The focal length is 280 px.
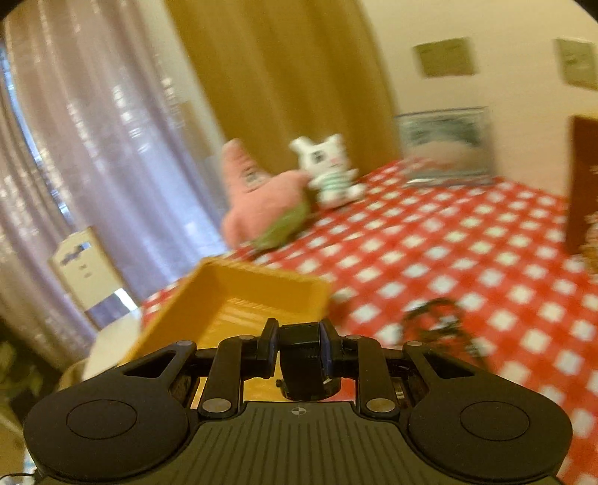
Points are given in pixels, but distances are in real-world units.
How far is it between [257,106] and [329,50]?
0.852 feet

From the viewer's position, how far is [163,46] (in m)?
0.933

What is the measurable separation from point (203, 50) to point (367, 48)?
45.5 cm

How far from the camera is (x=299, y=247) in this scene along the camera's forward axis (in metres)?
0.593

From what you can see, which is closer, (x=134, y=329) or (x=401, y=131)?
(x=401, y=131)

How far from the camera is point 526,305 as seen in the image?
276 millimetres

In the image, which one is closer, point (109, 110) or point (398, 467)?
point (398, 467)

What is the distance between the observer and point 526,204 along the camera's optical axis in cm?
42.0

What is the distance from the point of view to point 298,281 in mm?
404

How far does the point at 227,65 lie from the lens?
0.512 metres

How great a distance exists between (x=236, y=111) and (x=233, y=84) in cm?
6.8

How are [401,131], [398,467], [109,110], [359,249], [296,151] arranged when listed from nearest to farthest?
[398,467]
[359,249]
[401,131]
[296,151]
[109,110]

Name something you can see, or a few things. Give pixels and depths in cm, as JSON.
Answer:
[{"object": "tray", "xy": [243, 299], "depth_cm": 45.5}]

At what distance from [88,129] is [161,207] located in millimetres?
619

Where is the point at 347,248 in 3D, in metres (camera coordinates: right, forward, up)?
(0.092, 0.525, 0.017)

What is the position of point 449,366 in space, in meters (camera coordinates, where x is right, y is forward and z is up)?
(0.045, 0.071, -0.033)

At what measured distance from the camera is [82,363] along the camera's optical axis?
1.374 m

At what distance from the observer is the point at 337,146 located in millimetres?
646
